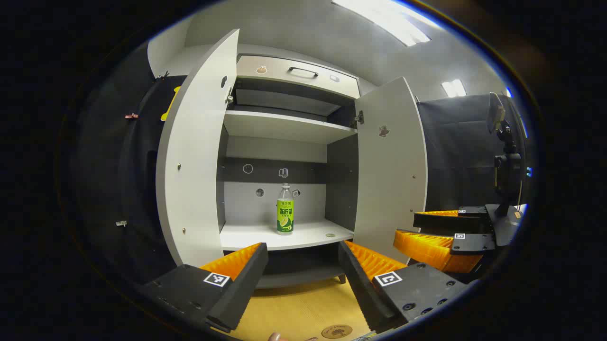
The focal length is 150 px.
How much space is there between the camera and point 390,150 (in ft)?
1.283

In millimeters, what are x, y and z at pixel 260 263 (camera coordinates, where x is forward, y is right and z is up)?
(122, -42, -104)

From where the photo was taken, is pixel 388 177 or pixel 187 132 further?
pixel 388 177

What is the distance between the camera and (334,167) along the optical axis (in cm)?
71.6

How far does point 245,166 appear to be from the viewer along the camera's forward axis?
2.099 feet

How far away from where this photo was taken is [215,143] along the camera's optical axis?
33.2 centimetres

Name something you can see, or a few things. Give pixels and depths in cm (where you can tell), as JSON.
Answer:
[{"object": "round wooden coaster", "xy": [336, 331]}, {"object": "clear bottle", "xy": [285, 209]}, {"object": "dark handle", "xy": [303, 69], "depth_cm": 45.8}, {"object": "light wooden table", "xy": [298, 308]}]

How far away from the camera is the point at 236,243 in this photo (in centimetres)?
38.8

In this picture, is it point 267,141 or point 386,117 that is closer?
point 386,117

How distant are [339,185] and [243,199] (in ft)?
1.424

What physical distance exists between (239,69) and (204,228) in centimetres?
56.9

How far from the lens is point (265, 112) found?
69.1 centimetres

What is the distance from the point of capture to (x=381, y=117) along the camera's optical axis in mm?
416

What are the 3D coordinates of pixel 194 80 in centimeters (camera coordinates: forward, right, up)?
(13.7, -15.6, 15.0)

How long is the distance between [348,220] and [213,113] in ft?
2.014

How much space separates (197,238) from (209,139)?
0.232 meters

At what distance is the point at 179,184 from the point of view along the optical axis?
0.157 metres

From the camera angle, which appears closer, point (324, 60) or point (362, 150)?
point (362, 150)
